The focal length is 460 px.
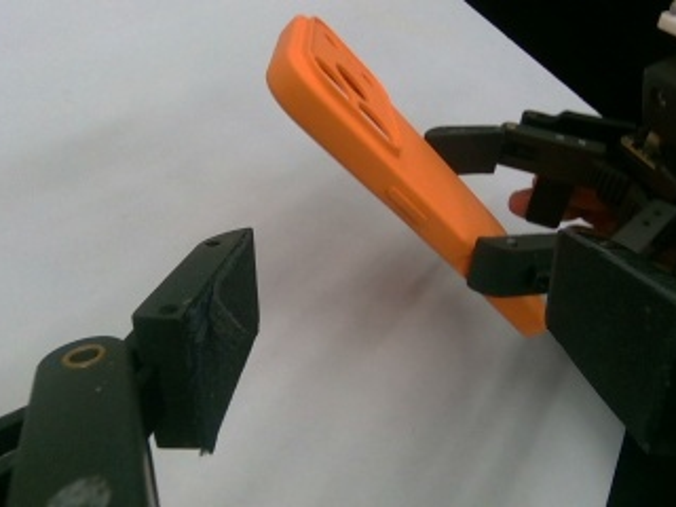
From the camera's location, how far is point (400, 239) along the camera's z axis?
0.285 meters

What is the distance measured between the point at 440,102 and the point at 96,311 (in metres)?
0.295

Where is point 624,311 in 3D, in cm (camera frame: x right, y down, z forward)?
(5.0, 1.0, 7.8)

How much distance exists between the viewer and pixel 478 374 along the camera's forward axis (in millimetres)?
256

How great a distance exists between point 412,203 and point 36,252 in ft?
0.553

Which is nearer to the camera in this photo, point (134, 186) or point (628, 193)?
point (628, 193)

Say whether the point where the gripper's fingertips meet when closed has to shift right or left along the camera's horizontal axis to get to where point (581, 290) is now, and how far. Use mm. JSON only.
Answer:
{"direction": "right", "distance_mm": 35}

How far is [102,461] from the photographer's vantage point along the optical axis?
50mm

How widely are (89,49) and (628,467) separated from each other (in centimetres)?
41.1

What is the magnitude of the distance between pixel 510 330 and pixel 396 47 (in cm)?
25.6

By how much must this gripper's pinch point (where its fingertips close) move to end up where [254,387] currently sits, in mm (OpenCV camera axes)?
(-52, 59, 100)

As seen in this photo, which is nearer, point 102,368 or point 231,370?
point 102,368

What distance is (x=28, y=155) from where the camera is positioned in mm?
228

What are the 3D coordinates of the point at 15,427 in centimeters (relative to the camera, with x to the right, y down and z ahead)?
(-4.4, 2.4, 6.3)

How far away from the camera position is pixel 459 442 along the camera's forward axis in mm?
232

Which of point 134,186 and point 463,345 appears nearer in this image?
point 134,186

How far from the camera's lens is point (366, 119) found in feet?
0.468

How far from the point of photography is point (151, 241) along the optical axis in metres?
0.228

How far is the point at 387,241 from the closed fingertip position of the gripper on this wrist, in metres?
0.171

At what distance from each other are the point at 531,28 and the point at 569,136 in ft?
1.586

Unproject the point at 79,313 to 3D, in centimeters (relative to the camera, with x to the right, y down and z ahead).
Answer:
(-11.1, 2.6, 20.0)

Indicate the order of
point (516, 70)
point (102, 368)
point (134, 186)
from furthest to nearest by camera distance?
point (516, 70), point (134, 186), point (102, 368)

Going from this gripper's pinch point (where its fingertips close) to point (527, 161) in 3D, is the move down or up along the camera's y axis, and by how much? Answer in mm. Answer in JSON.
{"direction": "up", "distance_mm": 47}

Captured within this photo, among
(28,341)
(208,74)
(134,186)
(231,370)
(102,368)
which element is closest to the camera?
(102,368)

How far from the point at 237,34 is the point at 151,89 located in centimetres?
8.7

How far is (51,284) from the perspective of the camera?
0.202 m

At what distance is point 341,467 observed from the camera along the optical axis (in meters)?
0.206
